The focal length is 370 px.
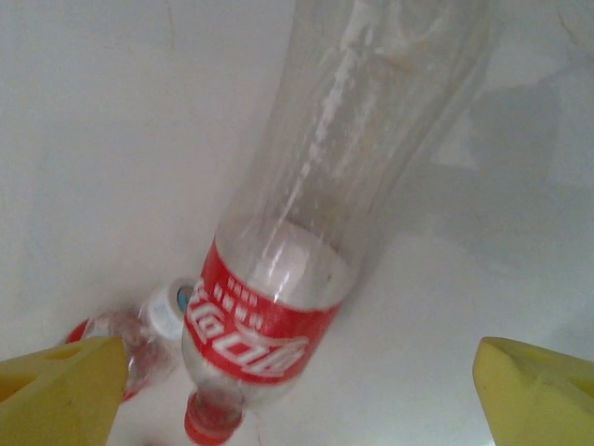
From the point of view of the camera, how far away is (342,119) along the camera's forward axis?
163mm

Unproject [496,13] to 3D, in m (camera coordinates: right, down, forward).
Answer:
(0.070, -0.073, 0.128)

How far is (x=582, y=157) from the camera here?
0.126m

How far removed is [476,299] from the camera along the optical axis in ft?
0.507

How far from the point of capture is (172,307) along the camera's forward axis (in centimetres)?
18.9

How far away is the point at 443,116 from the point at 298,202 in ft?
0.237

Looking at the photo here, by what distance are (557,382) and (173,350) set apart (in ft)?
0.808

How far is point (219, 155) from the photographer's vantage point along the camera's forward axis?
200mm

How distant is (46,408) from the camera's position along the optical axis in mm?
66

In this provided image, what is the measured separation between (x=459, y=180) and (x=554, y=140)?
3.4cm

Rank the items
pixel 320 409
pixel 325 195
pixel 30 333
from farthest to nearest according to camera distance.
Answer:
pixel 30 333 > pixel 320 409 > pixel 325 195

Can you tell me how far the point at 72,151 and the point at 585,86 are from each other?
29.1 centimetres

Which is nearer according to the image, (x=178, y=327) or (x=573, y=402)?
(x=573, y=402)

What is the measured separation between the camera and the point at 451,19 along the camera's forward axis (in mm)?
134

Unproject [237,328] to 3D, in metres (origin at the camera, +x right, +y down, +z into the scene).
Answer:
(-0.023, 0.040, 0.140)

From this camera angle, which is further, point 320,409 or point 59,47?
point 59,47

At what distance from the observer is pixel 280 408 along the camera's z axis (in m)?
0.225

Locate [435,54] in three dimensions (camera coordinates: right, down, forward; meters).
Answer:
(0.053, -0.064, 0.139)

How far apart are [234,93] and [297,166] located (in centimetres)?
5.1

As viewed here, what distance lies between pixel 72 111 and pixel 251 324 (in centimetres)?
21.0

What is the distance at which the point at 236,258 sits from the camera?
13.5 cm

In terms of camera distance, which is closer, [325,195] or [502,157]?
[502,157]

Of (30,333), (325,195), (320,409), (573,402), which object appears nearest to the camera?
(573,402)
